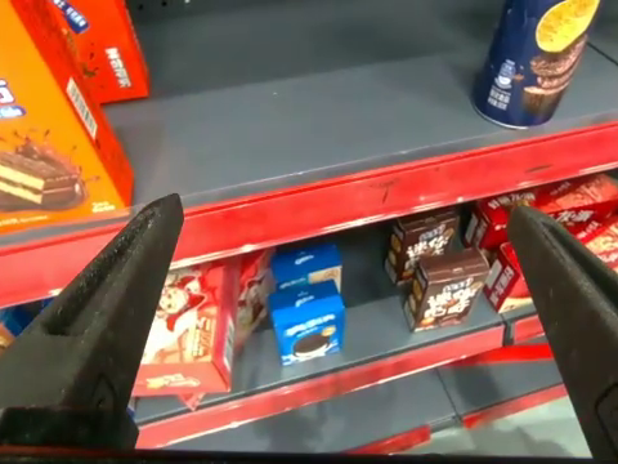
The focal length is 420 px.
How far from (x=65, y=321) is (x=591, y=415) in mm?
111

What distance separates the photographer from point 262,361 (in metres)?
0.650

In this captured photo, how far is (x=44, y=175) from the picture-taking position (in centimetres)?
25.1

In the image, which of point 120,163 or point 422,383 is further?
point 422,383

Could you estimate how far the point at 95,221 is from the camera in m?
0.286

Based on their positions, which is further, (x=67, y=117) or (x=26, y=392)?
(x=67, y=117)

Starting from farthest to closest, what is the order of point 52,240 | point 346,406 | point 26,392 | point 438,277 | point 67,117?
point 346,406 → point 438,277 → point 52,240 → point 67,117 → point 26,392

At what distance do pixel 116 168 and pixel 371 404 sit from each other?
3.040 feet

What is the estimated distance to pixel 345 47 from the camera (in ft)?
1.372

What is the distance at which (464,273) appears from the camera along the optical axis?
1.897 feet

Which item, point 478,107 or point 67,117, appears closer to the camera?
point 67,117

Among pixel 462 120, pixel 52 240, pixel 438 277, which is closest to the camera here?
pixel 52 240

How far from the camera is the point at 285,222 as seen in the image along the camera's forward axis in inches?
12.06

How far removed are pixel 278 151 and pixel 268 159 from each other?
0.037 feet

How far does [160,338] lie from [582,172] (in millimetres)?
419

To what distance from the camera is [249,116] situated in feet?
1.144

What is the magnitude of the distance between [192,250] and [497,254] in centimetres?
53.9

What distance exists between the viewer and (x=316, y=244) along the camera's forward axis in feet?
2.029

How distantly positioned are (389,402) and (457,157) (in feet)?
2.818

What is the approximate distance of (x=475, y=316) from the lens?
69.3 cm

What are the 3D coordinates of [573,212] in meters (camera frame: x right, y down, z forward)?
(0.421, -0.032, 0.667)

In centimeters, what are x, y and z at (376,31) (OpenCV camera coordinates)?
(7.0, -20.7, 43.8)

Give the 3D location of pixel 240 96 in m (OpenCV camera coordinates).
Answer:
(-0.060, -0.118, 0.368)
